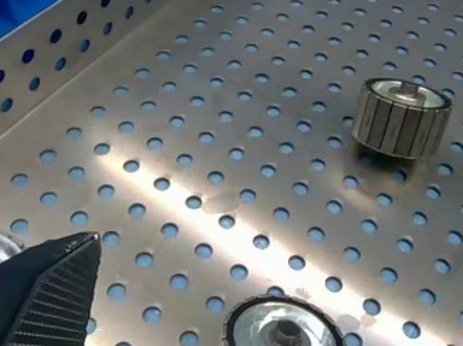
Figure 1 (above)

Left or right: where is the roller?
right
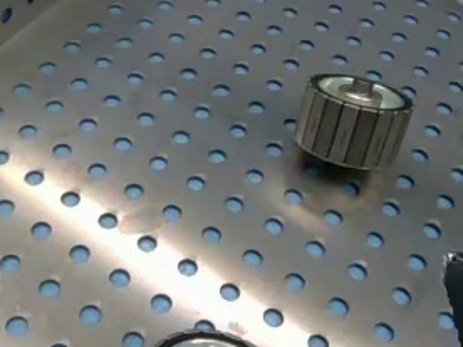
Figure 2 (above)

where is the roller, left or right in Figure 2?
right
